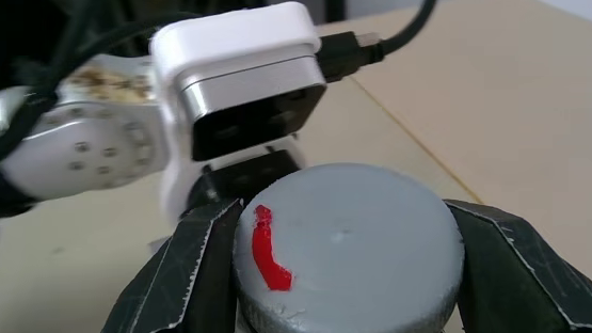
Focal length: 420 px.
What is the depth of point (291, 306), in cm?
7.5
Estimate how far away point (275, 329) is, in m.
0.074
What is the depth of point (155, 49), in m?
0.118
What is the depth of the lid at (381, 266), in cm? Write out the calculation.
True size ≈ 4.4 cm
Endpoints: (235, 266), (462, 266)
Size in pixels = 462 - 235 = 227 px
Depth = focal length * true size / size in pixels = 420 * 4.4 / 227 = 8.1 cm
